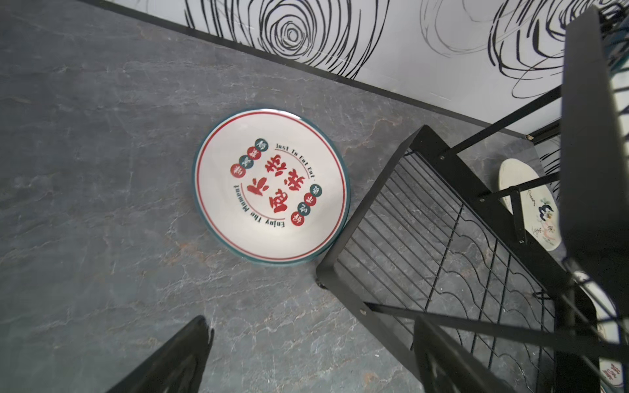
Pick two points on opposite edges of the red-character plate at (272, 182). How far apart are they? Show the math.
Actual span ≈ 19.5 cm
Edges: (219, 239), (324, 134)
Apparent span = sqrt((324 - 219)^2 + (239 - 134)^2) = 148 px
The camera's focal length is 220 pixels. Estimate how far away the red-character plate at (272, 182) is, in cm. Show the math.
Depth = focal length * actual span / apparent span = 220 * 19.5 / 148 = 29.0 cm
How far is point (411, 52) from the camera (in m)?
0.42
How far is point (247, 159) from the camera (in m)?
0.29
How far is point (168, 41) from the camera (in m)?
0.31
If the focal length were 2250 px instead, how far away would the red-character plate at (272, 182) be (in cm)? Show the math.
Depth = focal length * actual span / apparent span = 2250 * 19.5 / 148 = 296.5 cm
